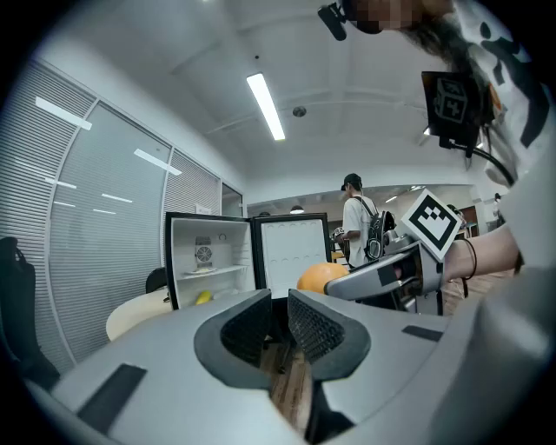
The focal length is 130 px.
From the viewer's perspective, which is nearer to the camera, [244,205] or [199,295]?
[199,295]

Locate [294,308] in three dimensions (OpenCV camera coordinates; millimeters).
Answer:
(13, 70, 97)

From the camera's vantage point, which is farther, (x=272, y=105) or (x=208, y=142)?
(x=208, y=142)

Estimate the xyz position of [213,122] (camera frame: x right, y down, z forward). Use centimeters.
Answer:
(-131.6, -203.5, 208.9)

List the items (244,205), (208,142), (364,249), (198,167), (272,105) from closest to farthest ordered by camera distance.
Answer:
1. (364,249)
2. (272,105)
3. (198,167)
4. (208,142)
5. (244,205)

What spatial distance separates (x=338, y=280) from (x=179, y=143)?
228.4 centimetres

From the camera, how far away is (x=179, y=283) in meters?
0.539

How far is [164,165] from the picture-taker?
1.220 metres

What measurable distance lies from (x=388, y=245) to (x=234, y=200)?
306.6 centimetres

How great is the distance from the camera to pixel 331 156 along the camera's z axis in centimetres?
273.2

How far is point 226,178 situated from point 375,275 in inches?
113.79

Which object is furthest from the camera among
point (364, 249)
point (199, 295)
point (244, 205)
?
point (244, 205)

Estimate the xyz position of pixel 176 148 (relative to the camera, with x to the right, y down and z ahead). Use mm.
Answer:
(-1376, -1015, 1363)

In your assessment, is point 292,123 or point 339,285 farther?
point 292,123

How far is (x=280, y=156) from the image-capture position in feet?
9.976

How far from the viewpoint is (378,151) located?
245.5 centimetres

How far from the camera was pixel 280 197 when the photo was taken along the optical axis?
2.989 metres

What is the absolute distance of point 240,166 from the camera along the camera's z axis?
10.187 ft

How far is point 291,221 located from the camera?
69.3 centimetres

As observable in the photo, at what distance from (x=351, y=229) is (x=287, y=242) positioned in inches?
35.64

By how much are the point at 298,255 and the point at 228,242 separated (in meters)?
0.435

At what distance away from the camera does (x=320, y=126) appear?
2.465 metres

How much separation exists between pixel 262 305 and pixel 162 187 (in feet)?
5.903
